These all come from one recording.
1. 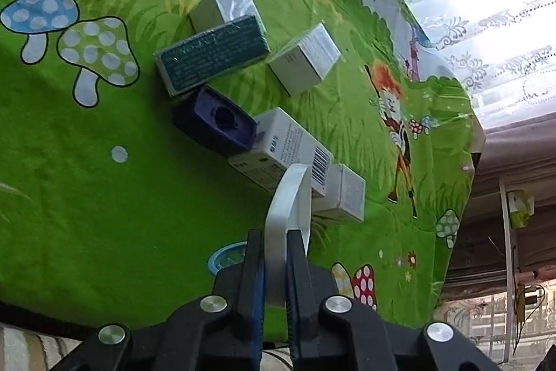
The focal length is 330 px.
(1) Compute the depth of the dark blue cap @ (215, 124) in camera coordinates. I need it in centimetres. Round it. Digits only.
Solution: 21
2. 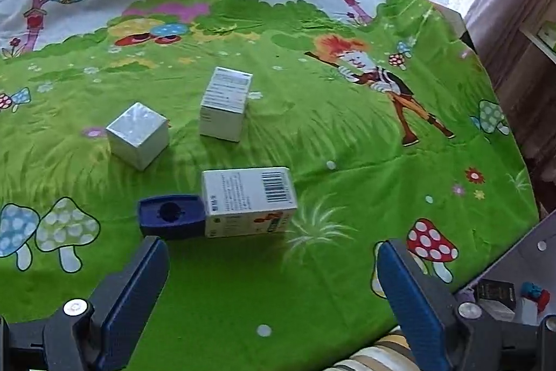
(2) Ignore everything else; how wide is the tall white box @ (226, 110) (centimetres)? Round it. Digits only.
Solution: 4
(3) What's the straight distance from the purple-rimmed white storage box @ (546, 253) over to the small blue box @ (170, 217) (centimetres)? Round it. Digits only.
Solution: 57
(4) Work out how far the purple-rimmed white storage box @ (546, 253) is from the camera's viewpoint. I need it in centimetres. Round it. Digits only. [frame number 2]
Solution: 39
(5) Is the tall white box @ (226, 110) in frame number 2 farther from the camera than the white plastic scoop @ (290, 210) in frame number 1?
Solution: yes
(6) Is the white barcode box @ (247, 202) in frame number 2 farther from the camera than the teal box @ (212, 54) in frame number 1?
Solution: yes
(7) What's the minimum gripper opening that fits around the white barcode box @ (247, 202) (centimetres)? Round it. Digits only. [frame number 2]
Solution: 7
